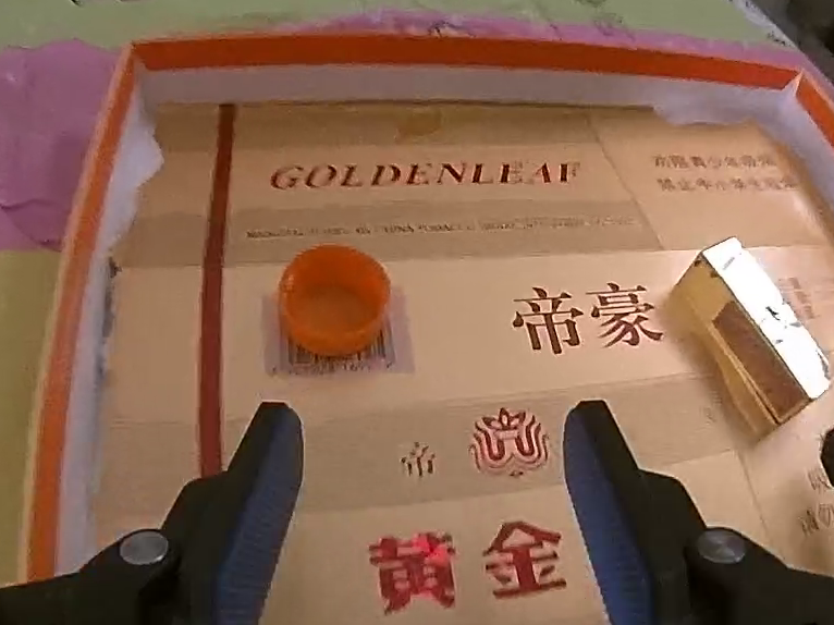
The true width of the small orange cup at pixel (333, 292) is 3.0 centimeters.
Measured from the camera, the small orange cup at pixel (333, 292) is 18.6 centimeters away.
